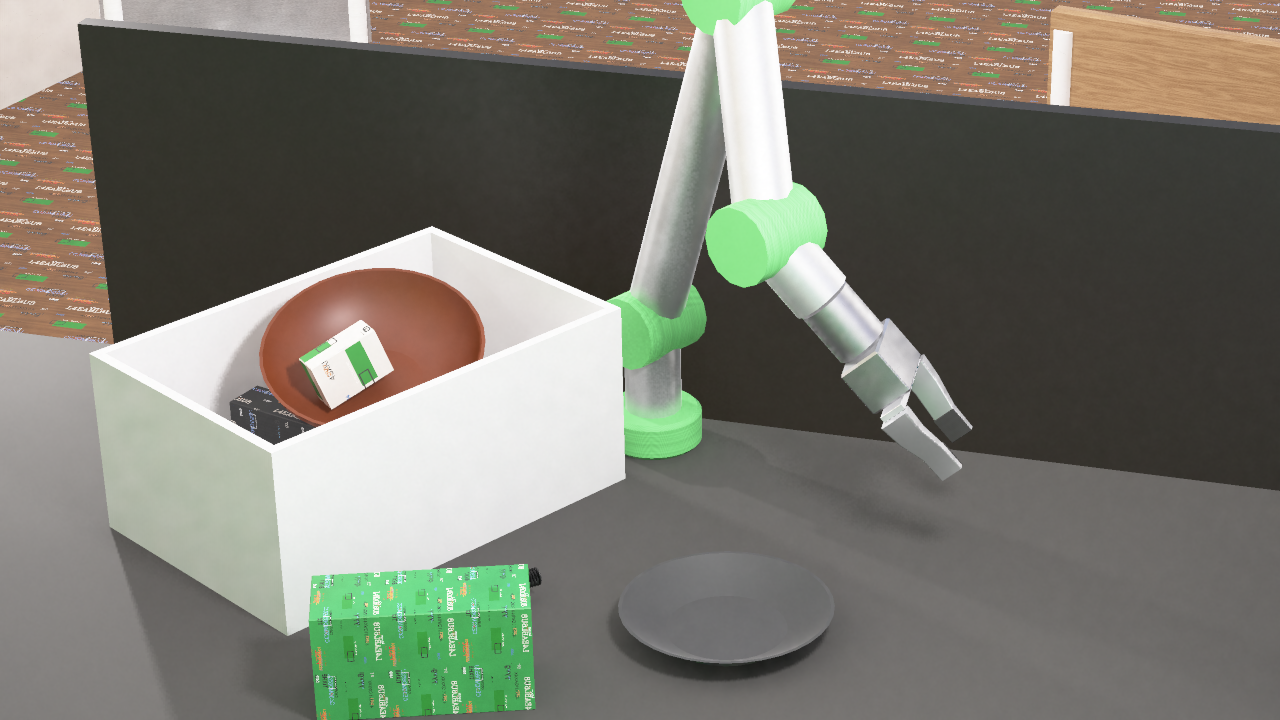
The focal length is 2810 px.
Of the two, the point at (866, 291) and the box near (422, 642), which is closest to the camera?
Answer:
The box near (422, 642).
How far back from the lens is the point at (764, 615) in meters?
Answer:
~2.3 meters.
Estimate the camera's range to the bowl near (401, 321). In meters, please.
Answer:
~2.5 meters.
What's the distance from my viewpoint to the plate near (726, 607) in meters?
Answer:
~2.3 meters.
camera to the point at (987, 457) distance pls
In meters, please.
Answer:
~2.6 meters.
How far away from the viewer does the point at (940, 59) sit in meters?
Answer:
~6.2 meters.
